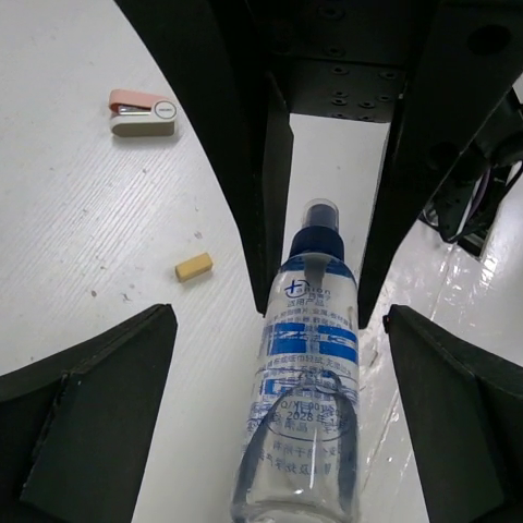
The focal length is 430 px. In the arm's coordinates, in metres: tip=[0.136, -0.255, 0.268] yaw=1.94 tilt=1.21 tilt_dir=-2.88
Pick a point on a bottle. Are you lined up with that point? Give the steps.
Bottle: at (298, 471)
Spot straight below the gripper: (280, 314)
Gap right in the image ≈ -0.006 m (measured in the arm's xy plane; from this camera angle, the point appears right of the landing spot)
Gap up in the image ≈ -0.044 m
Image right, in the arm's axes = (cos(yaw), sin(yaw)) = (cos(1.94), sin(1.94)) = (-0.361, 0.933)
Image up, in the arm's axes = (-sin(yaw), cos(yaw)) = (-0.933, -0.361)
Move = gap right × image right + gap up × image up = -0.006 × (-0.361, 0.933) + (-0.044) × (-0.933, -0.361) = (0.043, 0.010) m
Goal = tip + move = (0.136, -0.255) + (0.043, 0.010) = (0.179, -0.245) m
Length of the move = √(0.043² + 0.010²) = 0.044 m
Lined up (within 0.02 m)? 0.044 ≥ 0.02, so no
